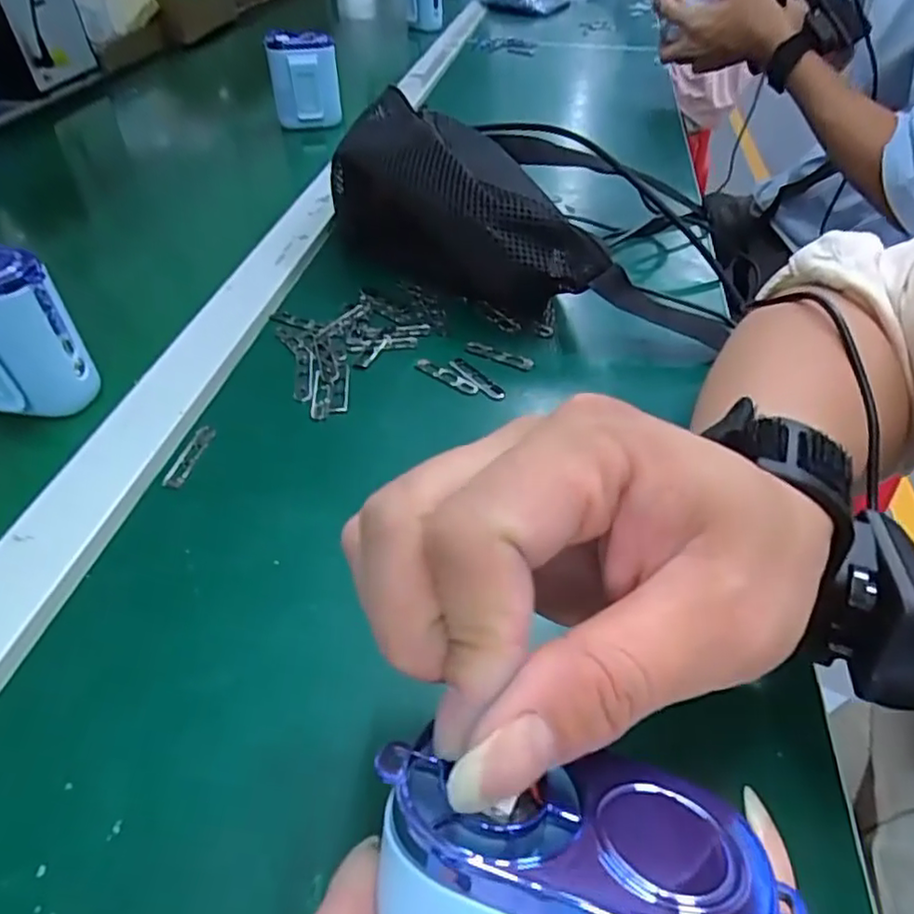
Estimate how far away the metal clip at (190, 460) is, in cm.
31.9
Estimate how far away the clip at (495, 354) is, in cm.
37.9
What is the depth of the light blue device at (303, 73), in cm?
66.7
